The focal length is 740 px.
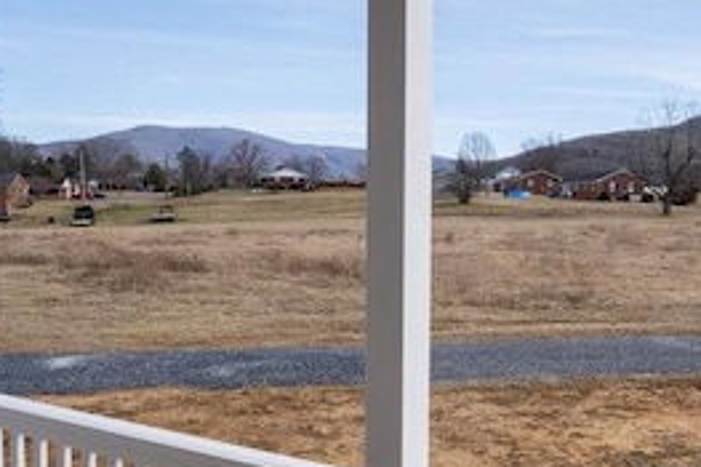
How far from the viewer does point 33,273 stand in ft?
11.6

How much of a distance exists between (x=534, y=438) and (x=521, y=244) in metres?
0.61

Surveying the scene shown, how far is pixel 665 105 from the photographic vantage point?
200 cm

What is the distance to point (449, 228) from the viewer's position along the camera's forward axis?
226 centimetres

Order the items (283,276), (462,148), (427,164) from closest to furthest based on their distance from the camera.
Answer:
(427,164)
(462,148)
(283,276)

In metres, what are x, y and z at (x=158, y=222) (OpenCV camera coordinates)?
(-0.71, -0.07, 3.19)

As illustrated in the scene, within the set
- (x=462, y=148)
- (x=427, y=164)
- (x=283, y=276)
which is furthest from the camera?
(x=283, y=276)

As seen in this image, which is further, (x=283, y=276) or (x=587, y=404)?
(x=283, y=276)

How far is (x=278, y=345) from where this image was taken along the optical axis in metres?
3.07

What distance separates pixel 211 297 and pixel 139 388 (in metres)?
0.43

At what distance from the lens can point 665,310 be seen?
7.10 feet

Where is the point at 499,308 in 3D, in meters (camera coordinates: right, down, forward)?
(0.52, 0.25, 2.52)

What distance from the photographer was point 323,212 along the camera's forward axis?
2615mm

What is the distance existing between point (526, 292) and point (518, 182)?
430 millimetres

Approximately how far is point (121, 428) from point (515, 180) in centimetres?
123

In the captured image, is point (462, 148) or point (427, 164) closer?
point (427, 164)

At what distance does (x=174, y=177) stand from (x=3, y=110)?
72 centimetres

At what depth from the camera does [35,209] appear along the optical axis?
3.36m

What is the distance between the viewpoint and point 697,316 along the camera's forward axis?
2100 millimetres

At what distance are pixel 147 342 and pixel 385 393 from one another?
2.09m

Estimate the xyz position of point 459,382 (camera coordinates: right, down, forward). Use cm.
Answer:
(39, 50, 259)

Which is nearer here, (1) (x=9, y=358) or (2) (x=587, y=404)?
(2) (x=587, y=404)

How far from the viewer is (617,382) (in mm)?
2243
